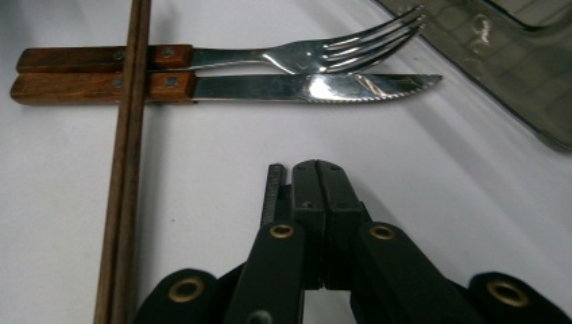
(1) Estimate depth: the knife located at x=310, y=87.
A) 12.6 cm
B) 6.3 cm
C) 25.4 cm
Solution: A) 12.6 cm
(2) In this picture, how far from the camera is the point at x=77, y=19?
A) 31.0 cm
B) 17.8 cm
Solution: B) 17.8 cm
(3) What's the camera depth reading for the fork located at x=337, y=54?
A) 8.1 cm
B) 13.2 cm
Solution: B) 13.2 cm
(4) Is it the point at x=499, y=246 or the point at x=298, y=142 that's farther from the camera?
A) the point at x=298, y=142
B) the point at x=499, y=246
Solution: A) the point at x=298, y=142
(5) Quick check: how far is the point at x=298, y=142 from the knife located at x=310, y=87? Answer in centimetres.
Solution: 2.5 cm.
